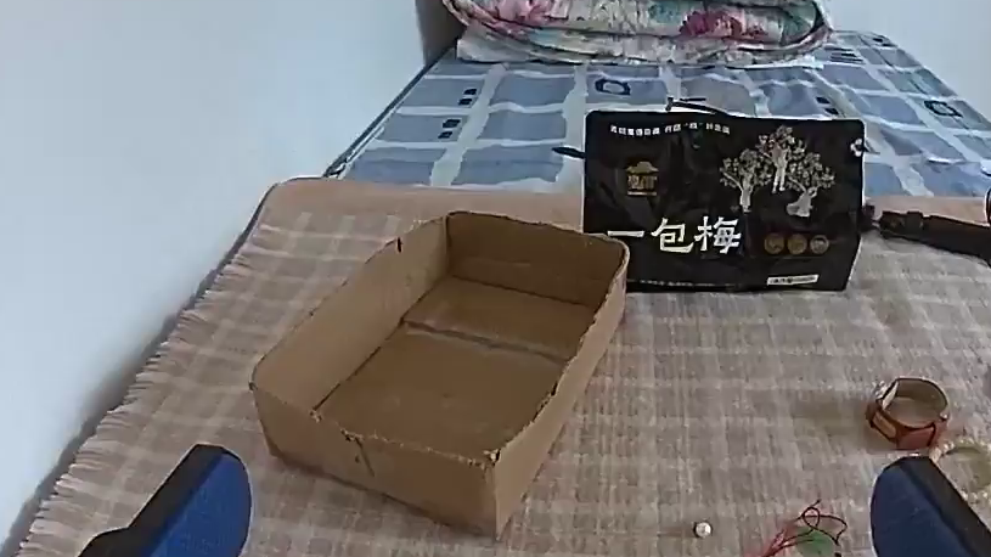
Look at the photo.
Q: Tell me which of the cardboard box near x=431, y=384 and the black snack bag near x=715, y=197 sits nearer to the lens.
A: cardboard box
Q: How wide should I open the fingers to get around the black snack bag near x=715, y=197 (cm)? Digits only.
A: 14.7
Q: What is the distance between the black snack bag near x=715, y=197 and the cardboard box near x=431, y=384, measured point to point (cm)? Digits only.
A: 27.4
